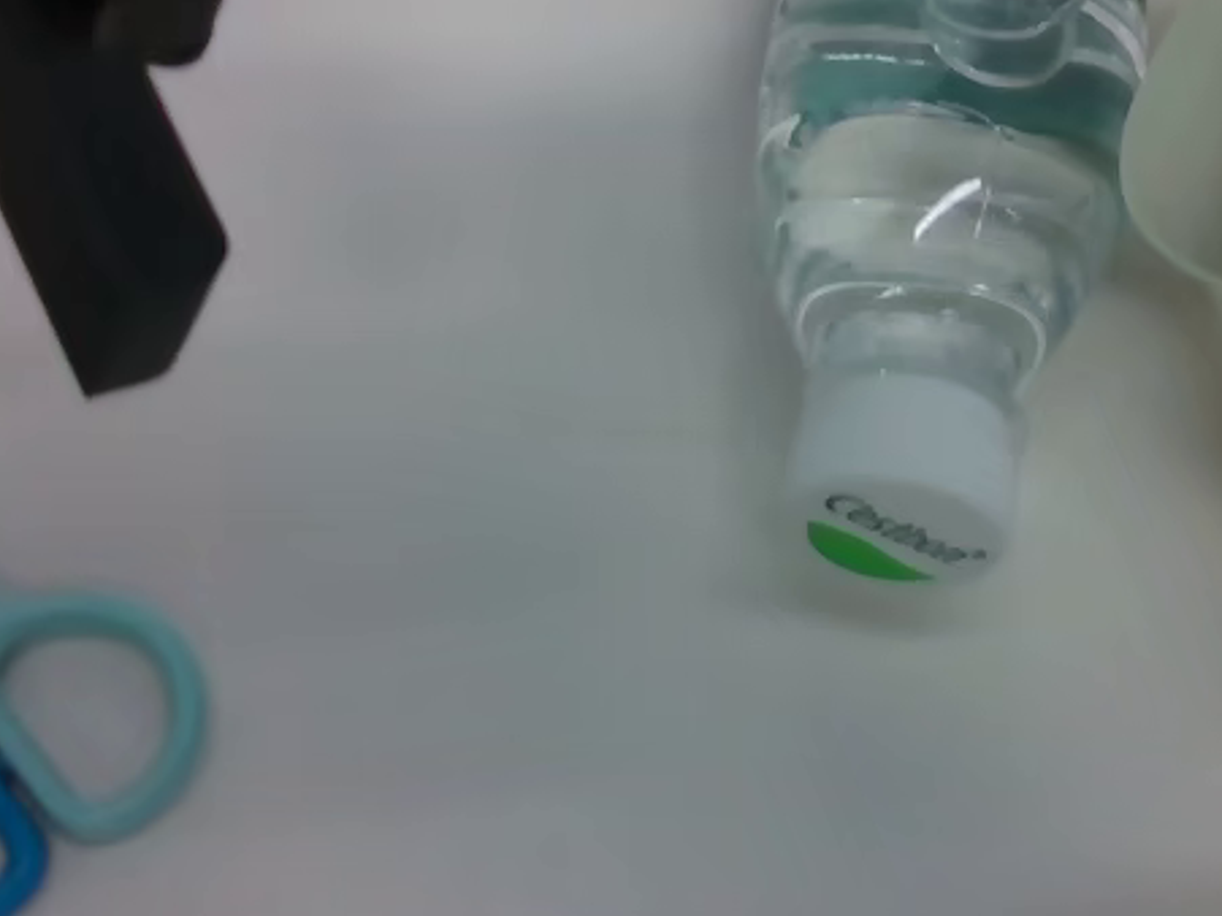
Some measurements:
The white cap at x=900, y=459 — how wide is it in reality?
0.030 meters
